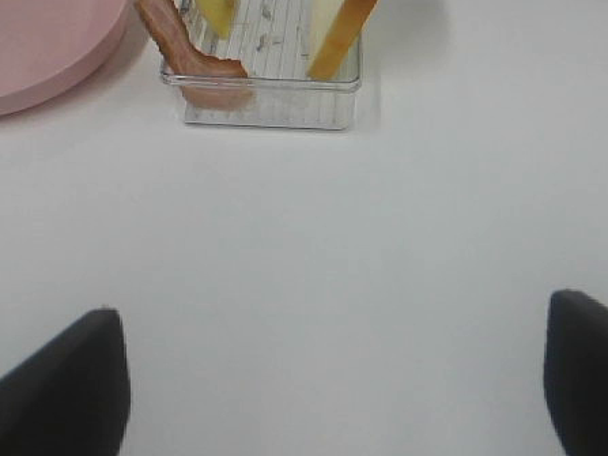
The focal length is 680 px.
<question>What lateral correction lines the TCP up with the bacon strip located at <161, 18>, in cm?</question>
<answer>Left: 10.0 centimeters.</answer>
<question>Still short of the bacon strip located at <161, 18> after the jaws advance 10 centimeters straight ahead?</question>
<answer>Yes.</answer>
